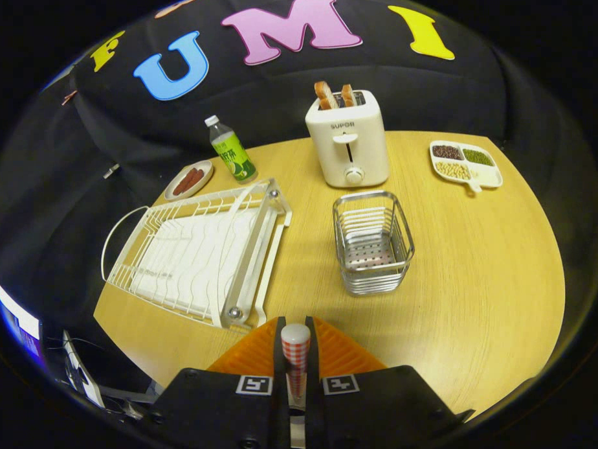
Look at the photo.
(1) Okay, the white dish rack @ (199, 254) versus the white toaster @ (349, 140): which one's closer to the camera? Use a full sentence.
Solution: From the camera's viewpoint, the closer of the white dish rack @ (199, 254) and the white toaster @ (349, 140) is the white toaster.
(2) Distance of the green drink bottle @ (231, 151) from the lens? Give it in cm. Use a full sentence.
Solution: Measured from the camera, the green drink bottle @ (231, 151) is 42.7 cm away.
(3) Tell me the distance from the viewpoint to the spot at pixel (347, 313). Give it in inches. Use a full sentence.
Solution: Relative to the camera, the spot at pixel (347, 313) sits at a depth of 9.1 in.
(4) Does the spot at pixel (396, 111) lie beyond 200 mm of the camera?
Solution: Yep
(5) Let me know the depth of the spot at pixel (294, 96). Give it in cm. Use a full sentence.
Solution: The range from the camera to the spot at pixel (294, 96) is 53.7 cm.
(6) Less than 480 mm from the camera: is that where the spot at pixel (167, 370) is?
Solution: Yep
